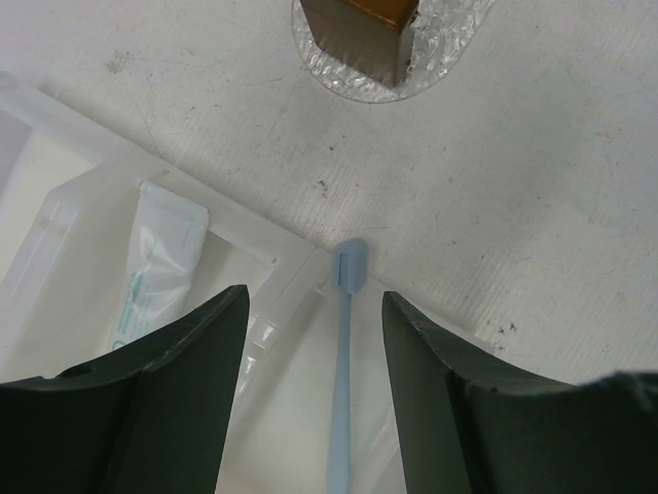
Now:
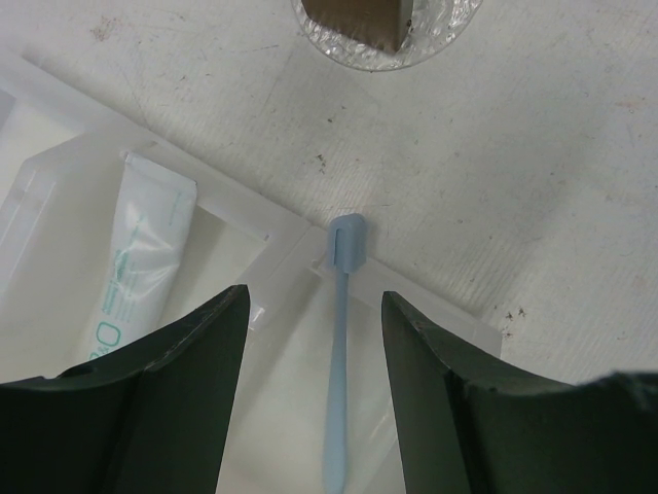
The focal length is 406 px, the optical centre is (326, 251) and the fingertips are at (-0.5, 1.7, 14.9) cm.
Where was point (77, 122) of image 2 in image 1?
[94, 153]
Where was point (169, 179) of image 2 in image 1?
[183, 206]
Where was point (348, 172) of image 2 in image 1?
[348, 197]
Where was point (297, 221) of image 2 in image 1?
[302, 244]
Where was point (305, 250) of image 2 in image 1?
[311, 272]
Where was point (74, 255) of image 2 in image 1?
[90, 277]
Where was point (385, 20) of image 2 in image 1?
[384, 58]
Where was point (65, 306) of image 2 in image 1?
[80, 325]
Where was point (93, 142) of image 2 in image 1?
[110, 172]
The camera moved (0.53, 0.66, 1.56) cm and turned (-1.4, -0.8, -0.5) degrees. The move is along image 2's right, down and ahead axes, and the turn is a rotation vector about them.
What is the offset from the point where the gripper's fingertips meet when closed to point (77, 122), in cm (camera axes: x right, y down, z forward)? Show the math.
In image 1: (94, 153)
Lens distortion: small
With the camera's turn undone = (94, 153) rotated by (1.4, 0.8, 0.5) degrees = (101, 141)
Parallax in x = 101 - 77 = 24 px
Pixels from centre = 101 - 326 = -225 px
Depth = (focal length * move right - pixels from centre * move ahead) / parallax = (406 * 0.53 - (-225) * 1.56) / 24 = (215.18 - (-351)) / 24 = 566.18 / 24 = 23.6 cm
Right of the camera ≈ -14.7 cm
Down from the camera ≈ -7.6 cm
Offset = (right, down, depth) - fingertips = (-14.7, -7.6, 23.6) - (-0.5, 1.7, 14.9) = (-14.2, -9.3, 8.7) cm
Is that point where the fingertips would close? no
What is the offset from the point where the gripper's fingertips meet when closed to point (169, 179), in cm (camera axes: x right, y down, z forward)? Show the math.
In image 1: (183, 206)
Lens distortion: small
With the camera's turn undone = (183, 206) rotated by (1.4, 0.8, 0.5) degrees = (189, 195)
Parallax in x = 189 - 169 = 20 px
Pixels from centre = 189 - 326 = -137 px
Depth = (focal length * move right - pixels from centre * move ahead) / parallax = (406 * 0.53 - (-137) * 1.56) / 20 = (215.18 - (-213.72)) / 20 = 428.9 / 20 = 21.4 cm
Right of the camera = (x - centre x) * depth / focal length = (169 - 326) * 21.4 / 406 = -8.3 cm
Down from the camera = (y - centre y) * depth / focal length = (179 - 251) * 21.4 / 406 = -3.8 cm
Offset = (right, down, depth) - fingertips = (-8.3, -3.8, 21.4) - (-0.5, 1.7, 14.9) = (-7.8, -5.5, 6.5) cm
Is that point where the fingertips would close? no
